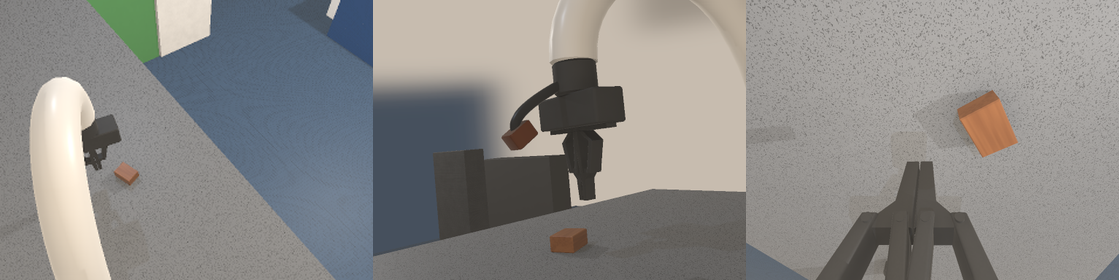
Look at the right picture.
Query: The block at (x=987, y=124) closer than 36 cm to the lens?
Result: Yes
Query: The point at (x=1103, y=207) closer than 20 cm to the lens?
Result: No
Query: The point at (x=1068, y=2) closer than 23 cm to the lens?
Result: Yes
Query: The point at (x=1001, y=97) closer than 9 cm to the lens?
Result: No
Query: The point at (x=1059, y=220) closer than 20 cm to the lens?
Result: No
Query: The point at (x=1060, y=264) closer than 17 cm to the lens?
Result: No
